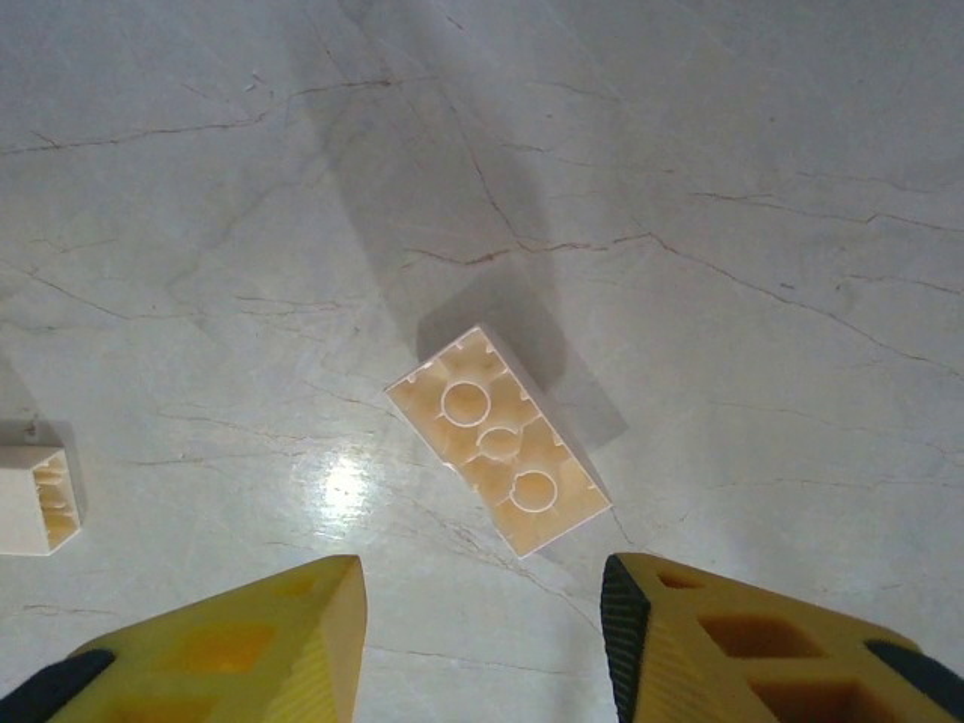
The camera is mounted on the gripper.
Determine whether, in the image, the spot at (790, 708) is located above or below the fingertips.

Below.

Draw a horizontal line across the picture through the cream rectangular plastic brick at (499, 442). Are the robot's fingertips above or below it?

Below.

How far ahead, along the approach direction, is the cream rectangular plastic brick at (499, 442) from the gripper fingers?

About 6.9 centimetres.

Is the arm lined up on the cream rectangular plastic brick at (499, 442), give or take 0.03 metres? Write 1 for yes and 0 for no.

1

